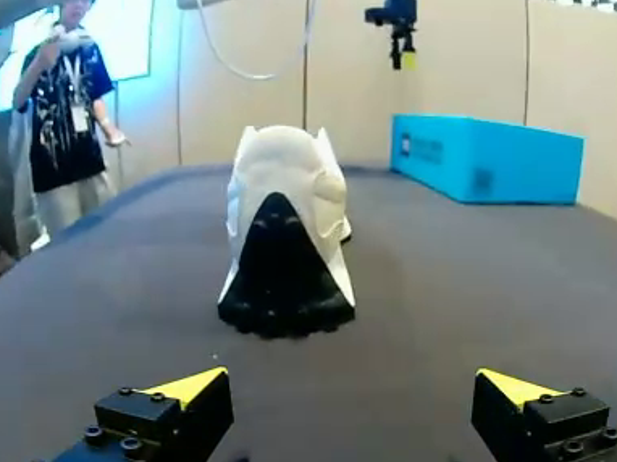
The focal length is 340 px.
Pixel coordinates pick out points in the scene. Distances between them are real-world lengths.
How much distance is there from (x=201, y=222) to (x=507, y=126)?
495mm

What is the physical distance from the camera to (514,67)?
173.2 centimetres

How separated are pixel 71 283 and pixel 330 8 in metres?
2.05

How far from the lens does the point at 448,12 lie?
1705 millimetres

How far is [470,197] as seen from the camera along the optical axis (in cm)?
50.9

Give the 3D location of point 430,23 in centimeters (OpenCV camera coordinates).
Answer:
(71.3, -132.5, 174.9)

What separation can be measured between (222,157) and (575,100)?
2308mm

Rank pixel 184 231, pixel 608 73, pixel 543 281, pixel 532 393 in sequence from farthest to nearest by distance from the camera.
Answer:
pixel 608 73 → pixel 184 231 → pixel 543 281 → pixel 532 393

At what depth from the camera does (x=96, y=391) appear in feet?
0.49

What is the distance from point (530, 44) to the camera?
1.65m

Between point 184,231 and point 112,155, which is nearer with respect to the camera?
point 184,231

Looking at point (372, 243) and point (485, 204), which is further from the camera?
point (485, 204)

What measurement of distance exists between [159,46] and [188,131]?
0.61 metres

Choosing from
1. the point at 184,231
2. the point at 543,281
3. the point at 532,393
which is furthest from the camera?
the point at 184,231

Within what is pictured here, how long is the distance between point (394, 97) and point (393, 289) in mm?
1930

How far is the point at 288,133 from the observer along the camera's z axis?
19.3cm

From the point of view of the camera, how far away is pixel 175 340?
0.20m

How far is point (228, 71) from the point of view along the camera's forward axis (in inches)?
74.06

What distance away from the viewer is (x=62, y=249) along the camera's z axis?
0.36 metres

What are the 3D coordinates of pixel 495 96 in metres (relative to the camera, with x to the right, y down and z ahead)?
(1.167, -0.898, 1.829)

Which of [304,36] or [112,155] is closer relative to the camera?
[112,155]

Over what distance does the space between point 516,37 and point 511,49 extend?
0.10 metres

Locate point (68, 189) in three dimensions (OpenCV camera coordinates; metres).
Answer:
(-0.948, -0.174, 1.085)
